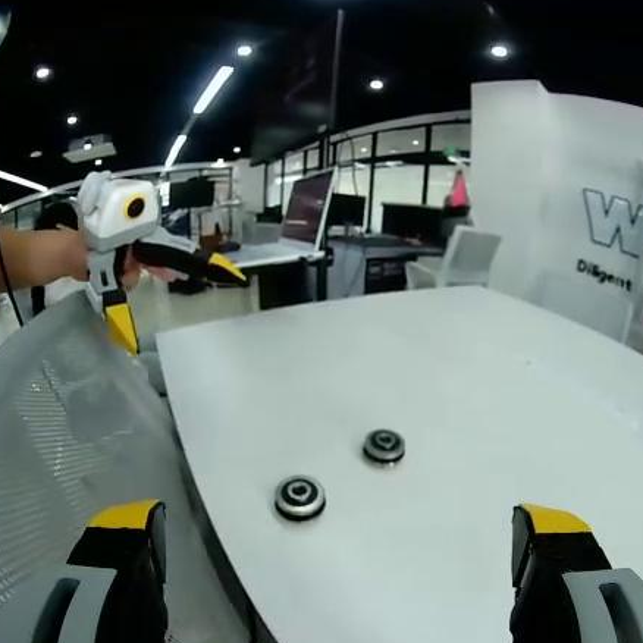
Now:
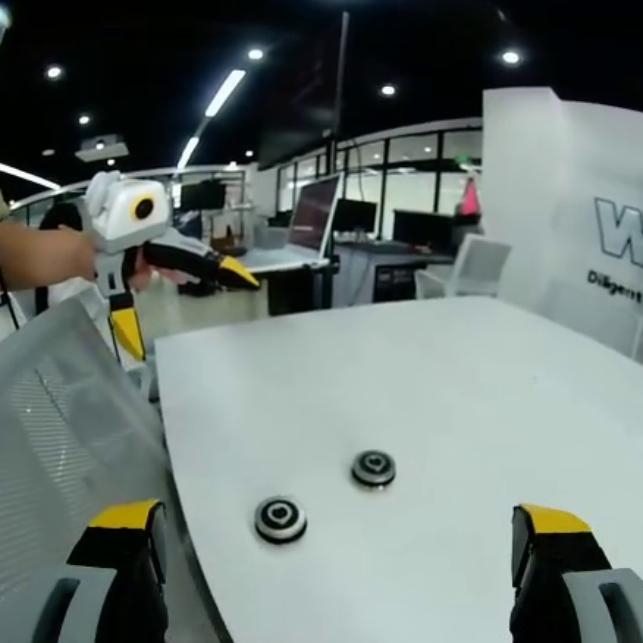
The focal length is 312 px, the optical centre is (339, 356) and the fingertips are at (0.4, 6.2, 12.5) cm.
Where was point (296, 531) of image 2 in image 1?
[316, 508]
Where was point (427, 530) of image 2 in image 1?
[438, 504]
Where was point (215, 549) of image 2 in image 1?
[235, 528]
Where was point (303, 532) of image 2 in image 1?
[322, 509]
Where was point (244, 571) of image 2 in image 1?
[266, 548]
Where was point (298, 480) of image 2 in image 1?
[312, 460]
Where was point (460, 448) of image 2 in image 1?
[462, 427]
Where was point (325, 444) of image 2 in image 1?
[334, 426]
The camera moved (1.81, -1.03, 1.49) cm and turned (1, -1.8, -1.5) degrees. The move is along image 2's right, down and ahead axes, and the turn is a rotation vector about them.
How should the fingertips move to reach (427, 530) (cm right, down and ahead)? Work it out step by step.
In image 1: (438, 504)
Lens distortion: too large to triangulate
Depth by eye ~ 23.4 cm
Right of the camera ~ 7.7 cm
Down from the camera ~ 15.2 cm
From the fingertips = (right, down, depth) - fingertips = (7.7, 15.2, 23.4) - (0.4, 6.2, 12.5) = (7.3, 9.0, 10.9) cm
Between the fingers? no
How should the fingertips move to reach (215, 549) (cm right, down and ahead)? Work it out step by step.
In image 1: (235, 528)
Lens distortion: too large to triangulate
Depth by eye ~ 19.9 cm
Right of the camera ~ -9.9 cm
Down from the camera ~ 15.3 cm
From the fingertips = (right, down, depth) - fingertips = (-9.9, 15.3, 19.9) - (0.4, 6.2, 12.5) = (-10.3, 9.1, 7.4) cm
Between the fingers? no
